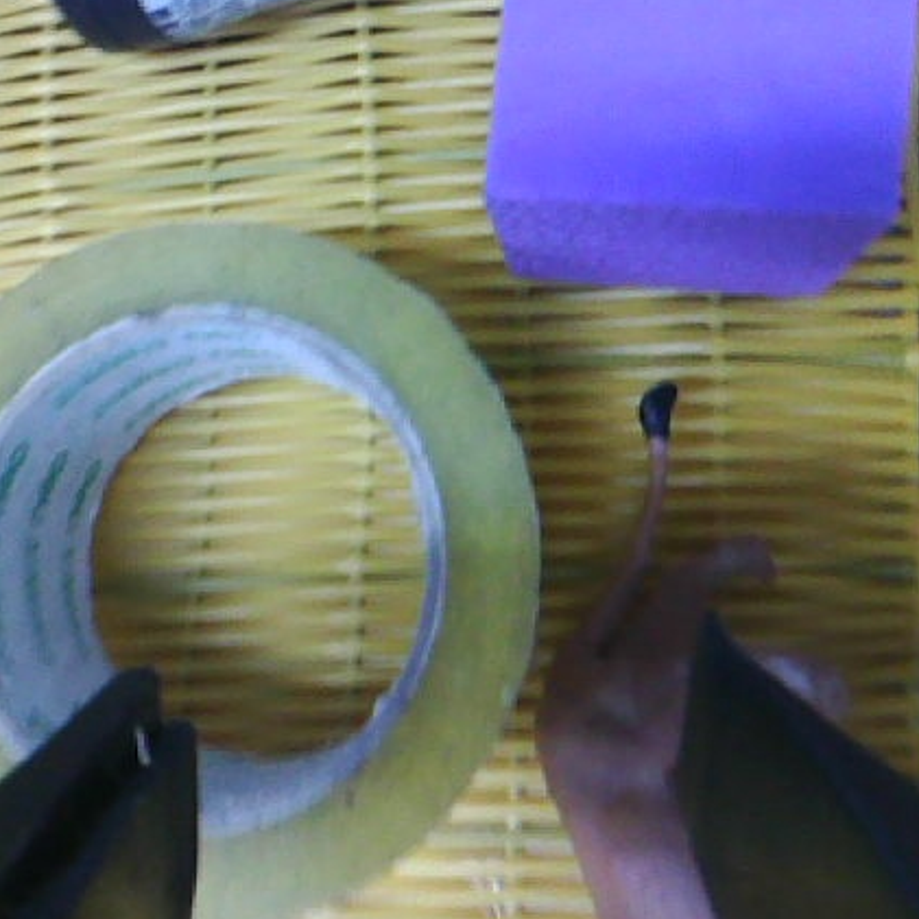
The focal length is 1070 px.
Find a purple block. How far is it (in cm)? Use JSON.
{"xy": [706, 101], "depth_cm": 16.1}
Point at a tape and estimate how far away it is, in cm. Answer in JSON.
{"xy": [147, 319], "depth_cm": 18.0}
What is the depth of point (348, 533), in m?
0.225
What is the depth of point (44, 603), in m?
0.200
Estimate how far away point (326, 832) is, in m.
0.165
